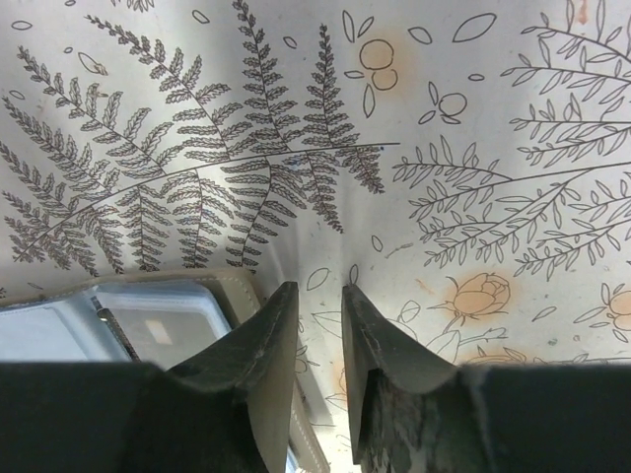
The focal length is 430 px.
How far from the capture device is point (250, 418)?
62 millimetres

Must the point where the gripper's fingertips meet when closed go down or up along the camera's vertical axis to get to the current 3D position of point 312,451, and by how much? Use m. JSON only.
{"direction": "down", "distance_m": 0.078}

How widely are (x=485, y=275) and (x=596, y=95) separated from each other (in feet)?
0.197

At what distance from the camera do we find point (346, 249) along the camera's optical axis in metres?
0.144

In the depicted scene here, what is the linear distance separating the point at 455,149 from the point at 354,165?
2.9 cm

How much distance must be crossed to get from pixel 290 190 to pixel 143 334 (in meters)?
0.089

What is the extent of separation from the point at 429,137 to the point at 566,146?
0.119ft

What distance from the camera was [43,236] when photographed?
0.556ft

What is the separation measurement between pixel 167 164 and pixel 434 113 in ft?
0.282

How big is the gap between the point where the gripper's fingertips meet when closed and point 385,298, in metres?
0.024

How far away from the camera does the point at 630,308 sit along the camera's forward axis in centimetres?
13.3

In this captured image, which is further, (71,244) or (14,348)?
(14,348)

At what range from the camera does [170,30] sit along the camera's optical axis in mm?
120

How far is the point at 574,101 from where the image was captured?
10.8 centimetres

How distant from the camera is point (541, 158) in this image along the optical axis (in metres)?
0.116

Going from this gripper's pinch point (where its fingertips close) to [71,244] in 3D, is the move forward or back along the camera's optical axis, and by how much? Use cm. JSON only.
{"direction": "forward", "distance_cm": 2.0}

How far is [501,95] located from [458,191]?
0.094ft

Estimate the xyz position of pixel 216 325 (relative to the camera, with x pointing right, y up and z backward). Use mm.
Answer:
(-35, -32, -153)

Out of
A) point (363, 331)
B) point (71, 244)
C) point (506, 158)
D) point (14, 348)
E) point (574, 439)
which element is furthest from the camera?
point (14, 348)

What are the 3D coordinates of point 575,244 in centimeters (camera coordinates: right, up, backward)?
(7.8, -0.3, -12.6)

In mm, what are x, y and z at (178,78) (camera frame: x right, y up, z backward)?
(-40, 47, -127)

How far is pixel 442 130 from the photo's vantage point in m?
0.118

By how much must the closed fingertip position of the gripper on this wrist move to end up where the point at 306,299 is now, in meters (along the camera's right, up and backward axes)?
(-0.005, -0.003, -0.009)

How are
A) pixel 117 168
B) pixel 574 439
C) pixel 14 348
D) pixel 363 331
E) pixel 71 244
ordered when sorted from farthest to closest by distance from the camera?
pixel 14 348 > pixel 71 244 > pixel 117 168 > pixel 363 331 > pixel 574 439

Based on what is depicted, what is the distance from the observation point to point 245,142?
132mm

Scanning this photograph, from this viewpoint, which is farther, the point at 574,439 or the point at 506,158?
the point at 506,158

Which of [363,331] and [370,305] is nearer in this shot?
[363,331]
